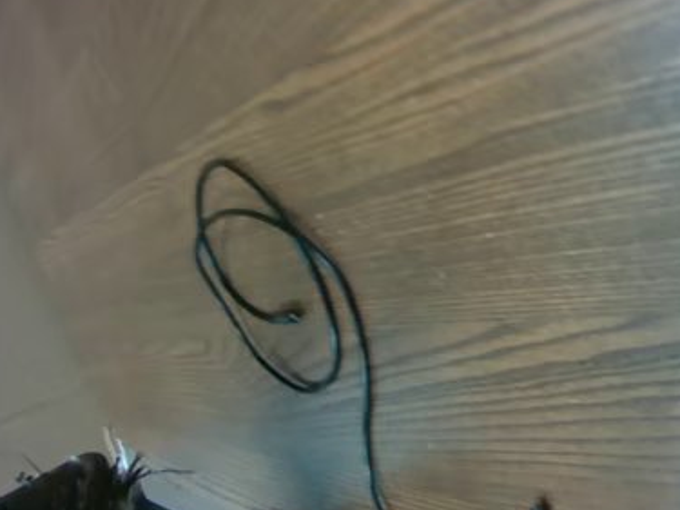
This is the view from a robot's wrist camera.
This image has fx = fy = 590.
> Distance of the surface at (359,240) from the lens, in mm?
357
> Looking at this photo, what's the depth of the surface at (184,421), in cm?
71.0
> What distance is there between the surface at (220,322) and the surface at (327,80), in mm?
280
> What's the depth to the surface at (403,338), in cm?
35.7
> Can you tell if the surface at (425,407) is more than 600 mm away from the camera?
No.
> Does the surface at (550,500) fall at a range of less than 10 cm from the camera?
No.
